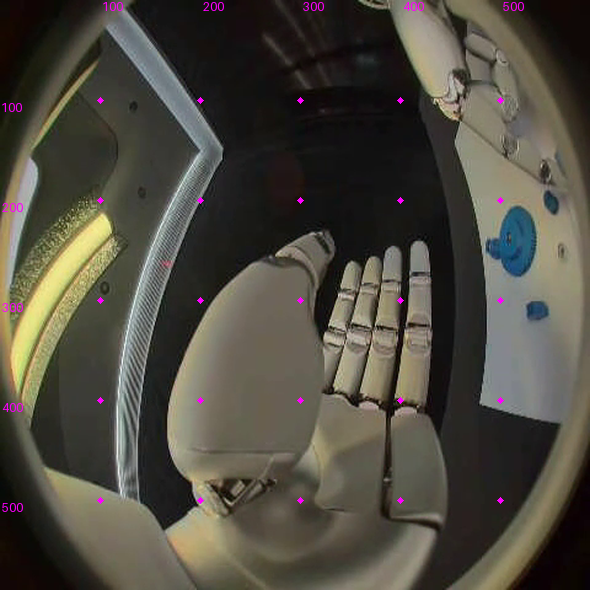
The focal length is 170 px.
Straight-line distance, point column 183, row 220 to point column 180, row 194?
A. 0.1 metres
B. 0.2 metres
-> B
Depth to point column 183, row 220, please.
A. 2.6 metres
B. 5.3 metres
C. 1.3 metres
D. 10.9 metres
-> C
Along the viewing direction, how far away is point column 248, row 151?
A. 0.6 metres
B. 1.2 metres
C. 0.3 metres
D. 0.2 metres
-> B
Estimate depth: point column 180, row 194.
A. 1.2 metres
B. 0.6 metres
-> A
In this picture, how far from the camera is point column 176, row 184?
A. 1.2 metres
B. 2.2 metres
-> A
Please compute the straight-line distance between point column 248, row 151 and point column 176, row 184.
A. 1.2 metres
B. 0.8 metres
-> B
